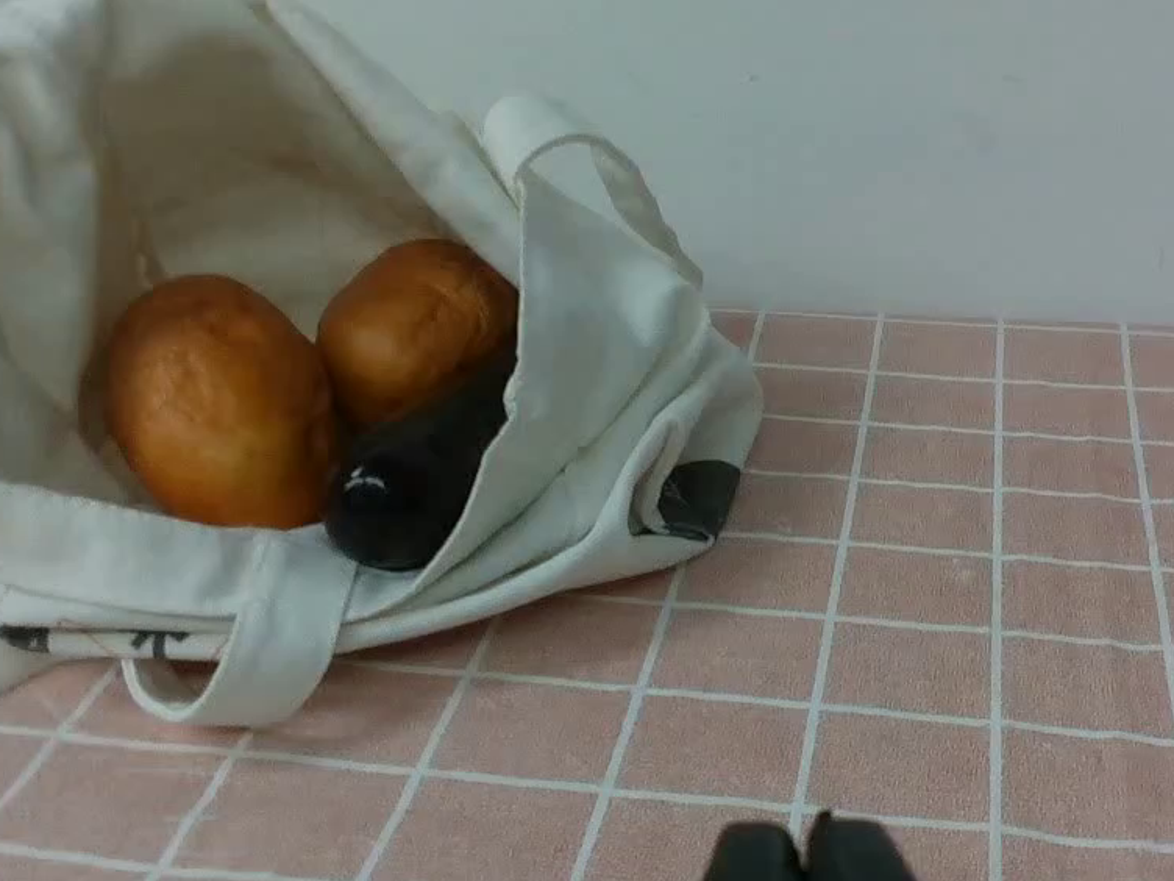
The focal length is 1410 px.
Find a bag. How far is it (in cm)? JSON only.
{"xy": [155, 133], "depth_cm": 40.3}
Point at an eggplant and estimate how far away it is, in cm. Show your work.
Location: (405, 481)
Endpoints: (376, 426), (475, 476)
Apparent span = √((475 - 376)² + (476 - 426)²) = 111 px
Actual span ≈ 3.0 cm
Distance from the camera = focal length · actual span / apparent span = 1410 · 3.0 / 111 = 38.1 cm
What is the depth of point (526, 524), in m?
0.40
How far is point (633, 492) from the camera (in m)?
0.41
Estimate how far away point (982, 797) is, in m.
0.37
